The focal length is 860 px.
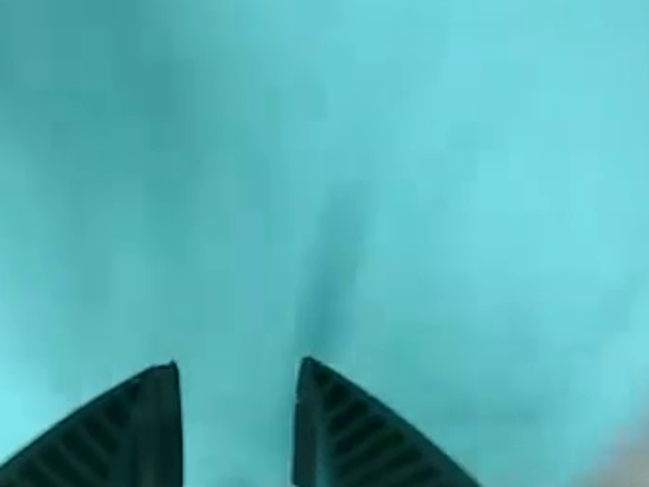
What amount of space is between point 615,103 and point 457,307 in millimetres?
52

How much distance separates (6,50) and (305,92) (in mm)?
63

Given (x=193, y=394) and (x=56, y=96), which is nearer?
(x=56, y=96)

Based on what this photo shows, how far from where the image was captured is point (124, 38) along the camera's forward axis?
174 millimetres

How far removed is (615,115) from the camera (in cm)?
18.1

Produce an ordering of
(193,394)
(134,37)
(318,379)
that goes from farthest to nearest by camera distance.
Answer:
(193,394) > (134,37) > (318,379)

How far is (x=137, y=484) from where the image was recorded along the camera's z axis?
4.60 inches

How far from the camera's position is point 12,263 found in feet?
0.61

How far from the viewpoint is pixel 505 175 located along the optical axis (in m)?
0.18

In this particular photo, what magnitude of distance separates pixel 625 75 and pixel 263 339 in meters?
0.09

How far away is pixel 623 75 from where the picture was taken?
0.18m

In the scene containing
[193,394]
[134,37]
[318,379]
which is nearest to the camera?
[318,379]

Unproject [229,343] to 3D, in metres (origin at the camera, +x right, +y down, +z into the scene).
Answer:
(-0.022, 0.023, 0.194)

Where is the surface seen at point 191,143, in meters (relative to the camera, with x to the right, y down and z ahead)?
(-0.028, -0.021, 0.180)

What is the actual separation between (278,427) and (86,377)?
0.05m

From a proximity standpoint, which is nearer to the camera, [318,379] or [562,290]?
[318,379]

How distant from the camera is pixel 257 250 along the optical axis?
18.7 cm

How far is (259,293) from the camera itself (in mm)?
190

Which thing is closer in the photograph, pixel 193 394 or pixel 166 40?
pixel 166 40

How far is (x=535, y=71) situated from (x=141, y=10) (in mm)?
80

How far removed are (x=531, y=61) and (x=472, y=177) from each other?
2.6 centimetres

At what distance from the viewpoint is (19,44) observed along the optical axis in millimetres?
174

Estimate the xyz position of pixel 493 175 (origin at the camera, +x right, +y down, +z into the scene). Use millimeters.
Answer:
(35, -14, 184)
